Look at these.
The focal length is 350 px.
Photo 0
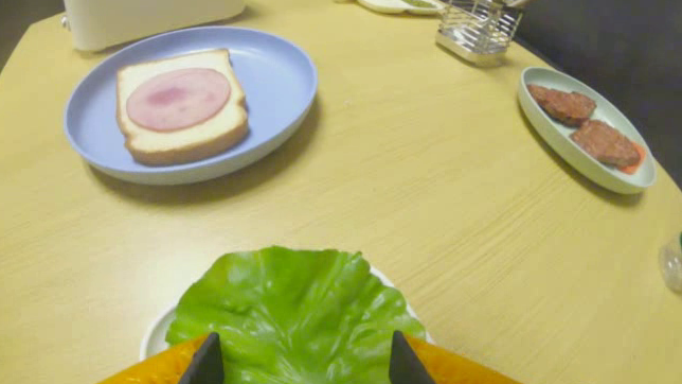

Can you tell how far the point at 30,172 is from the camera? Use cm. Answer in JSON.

{"value_cm": 20.5}

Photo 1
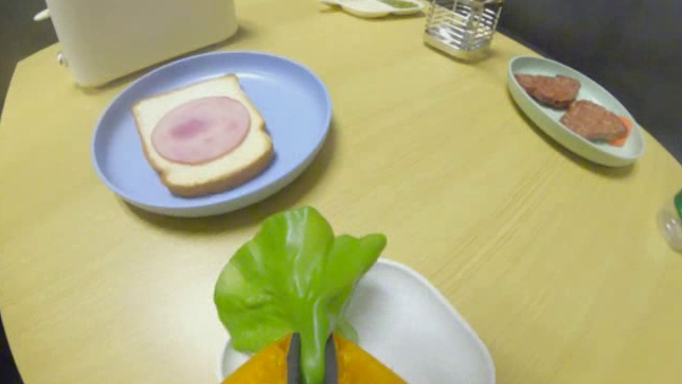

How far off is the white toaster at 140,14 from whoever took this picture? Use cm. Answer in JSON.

{"value_cm": 28.8}

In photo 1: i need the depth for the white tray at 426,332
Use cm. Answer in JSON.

{"value_cm": 19.5}

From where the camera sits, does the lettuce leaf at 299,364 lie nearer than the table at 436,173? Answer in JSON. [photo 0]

{"value": true}

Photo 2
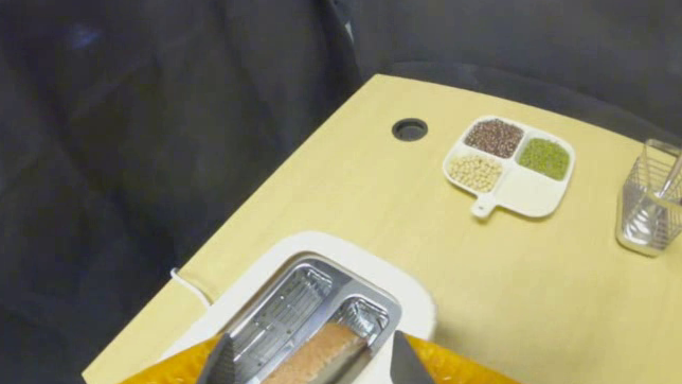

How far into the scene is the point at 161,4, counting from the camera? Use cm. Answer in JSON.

{"value_cm": 43.1}

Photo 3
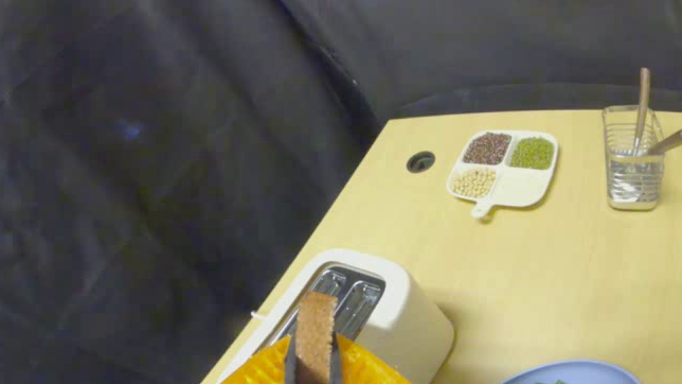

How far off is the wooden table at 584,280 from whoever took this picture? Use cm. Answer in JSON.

{"value_cm": 30.3}

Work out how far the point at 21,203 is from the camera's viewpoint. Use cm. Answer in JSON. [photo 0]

{"value_cm": 18.6}

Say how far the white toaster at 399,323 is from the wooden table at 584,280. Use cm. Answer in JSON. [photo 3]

{"value_cm": 23.5}

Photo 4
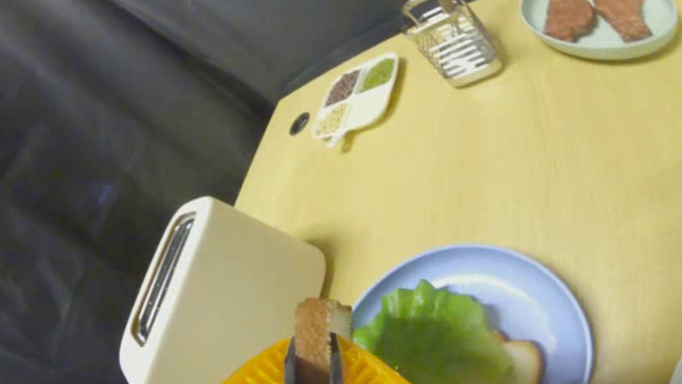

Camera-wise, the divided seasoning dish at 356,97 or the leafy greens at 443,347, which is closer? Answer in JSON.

{"value": "leafy greens"}

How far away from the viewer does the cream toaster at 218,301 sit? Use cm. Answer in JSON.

{"value_cm": 27.1}

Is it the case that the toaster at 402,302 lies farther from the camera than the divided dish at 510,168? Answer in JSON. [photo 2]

{"value": false}

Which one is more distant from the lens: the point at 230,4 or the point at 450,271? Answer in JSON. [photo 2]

{"value": "point at 230,4"}

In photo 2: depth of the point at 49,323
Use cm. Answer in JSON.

{"value_cm": 42.1}

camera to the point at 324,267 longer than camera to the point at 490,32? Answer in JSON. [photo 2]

{"value": false}

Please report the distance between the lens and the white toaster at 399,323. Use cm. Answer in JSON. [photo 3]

{"value_cm": 24.0}

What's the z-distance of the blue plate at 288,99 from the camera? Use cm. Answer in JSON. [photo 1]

{"value_cm": 31.6}

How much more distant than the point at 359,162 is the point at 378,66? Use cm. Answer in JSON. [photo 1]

{"value_cm": 10.5}

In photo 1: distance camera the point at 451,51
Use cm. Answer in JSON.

{"value_cm": 41.7}

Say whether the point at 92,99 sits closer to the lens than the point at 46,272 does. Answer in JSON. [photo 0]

{"value": false}

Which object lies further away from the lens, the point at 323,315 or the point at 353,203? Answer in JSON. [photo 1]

{"value": "point at 353,203"}

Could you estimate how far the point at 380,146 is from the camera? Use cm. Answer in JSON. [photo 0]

{"value_cm": 27.9}

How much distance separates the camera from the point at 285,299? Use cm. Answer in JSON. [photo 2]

{"value_cm": 19.8}

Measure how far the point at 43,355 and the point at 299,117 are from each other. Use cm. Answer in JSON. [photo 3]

{"value_cm": 83.7}

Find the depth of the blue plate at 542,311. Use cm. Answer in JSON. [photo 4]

{"value_cm": 18.8}

